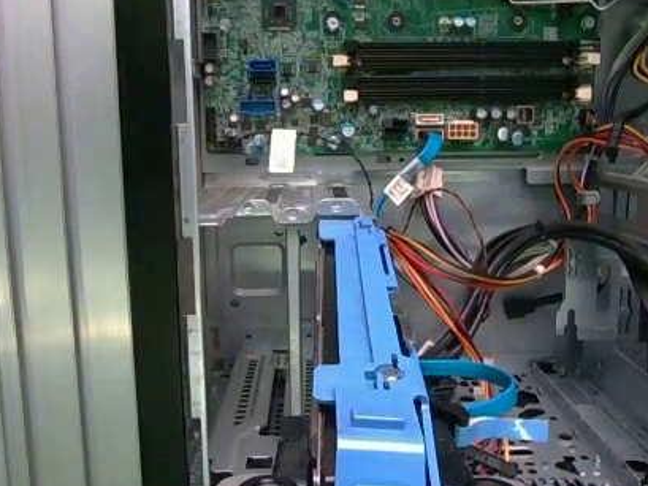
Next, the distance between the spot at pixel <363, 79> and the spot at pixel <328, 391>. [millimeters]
274 mm
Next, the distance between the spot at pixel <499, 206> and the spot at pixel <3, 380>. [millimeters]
357 mm
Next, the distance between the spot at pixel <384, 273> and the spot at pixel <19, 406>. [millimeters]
352 mm
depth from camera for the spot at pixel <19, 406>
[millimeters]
I'd say 440 mm.
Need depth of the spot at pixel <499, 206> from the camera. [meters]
Roughly 0.409 m from the viewpoint.
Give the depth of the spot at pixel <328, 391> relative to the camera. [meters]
Roughly 0.133 m.
